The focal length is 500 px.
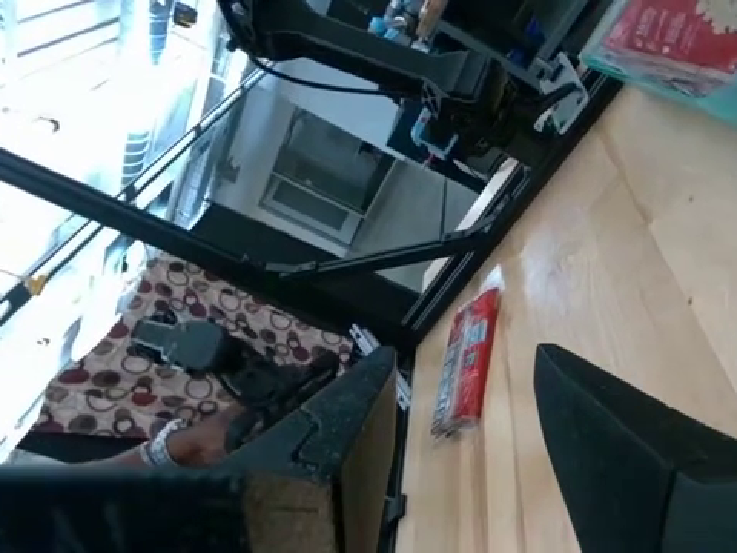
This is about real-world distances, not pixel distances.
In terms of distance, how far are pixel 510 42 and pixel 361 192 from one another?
104.29 inches

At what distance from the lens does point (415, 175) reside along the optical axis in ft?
15.328

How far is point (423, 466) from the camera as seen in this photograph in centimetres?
57.2

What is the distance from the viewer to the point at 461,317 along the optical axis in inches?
24.08

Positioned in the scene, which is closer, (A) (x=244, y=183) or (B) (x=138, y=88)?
(B) (x=138, y=88)

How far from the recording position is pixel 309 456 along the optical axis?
0.061 m

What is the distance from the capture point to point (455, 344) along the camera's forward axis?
0.597 metres

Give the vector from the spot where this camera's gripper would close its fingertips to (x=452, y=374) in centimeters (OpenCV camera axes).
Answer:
(7.7, 9.4, 46.3)

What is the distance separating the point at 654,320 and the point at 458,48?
246.3cm

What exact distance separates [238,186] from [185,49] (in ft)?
4.172

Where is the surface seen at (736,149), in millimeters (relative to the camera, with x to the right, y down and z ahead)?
(247, -85, 310)

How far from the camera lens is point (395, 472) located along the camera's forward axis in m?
0.639

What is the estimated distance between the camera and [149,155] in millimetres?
4442

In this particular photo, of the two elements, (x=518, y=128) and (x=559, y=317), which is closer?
(x=559, y=317)

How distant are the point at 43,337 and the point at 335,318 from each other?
441.6 cm

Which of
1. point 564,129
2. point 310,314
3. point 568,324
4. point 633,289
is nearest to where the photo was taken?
point 633,289

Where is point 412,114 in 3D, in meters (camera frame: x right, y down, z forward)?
(0.229, -0.830, 2.537)

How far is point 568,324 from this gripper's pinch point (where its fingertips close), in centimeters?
34.0

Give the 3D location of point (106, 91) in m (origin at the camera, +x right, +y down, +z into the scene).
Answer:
(-1.997, -1.420, 3.992)

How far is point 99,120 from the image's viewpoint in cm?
399.9

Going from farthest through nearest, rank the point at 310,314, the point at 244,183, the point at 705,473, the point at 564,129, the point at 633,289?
1. the point at 244,183
2. the point at 310,314
3. the point at 564,129
4. the point at 633,289
5. the point at 705,473

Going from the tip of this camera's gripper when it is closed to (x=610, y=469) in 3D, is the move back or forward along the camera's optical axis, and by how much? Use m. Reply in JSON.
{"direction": "back", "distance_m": 0.038}

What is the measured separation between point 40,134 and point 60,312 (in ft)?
4.987

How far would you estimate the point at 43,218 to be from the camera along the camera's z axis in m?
3.652

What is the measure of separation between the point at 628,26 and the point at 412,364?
0.526 metres

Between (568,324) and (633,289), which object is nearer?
(633,289)

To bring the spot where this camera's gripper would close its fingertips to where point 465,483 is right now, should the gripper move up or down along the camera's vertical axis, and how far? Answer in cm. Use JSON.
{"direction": "down", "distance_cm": 17.6}
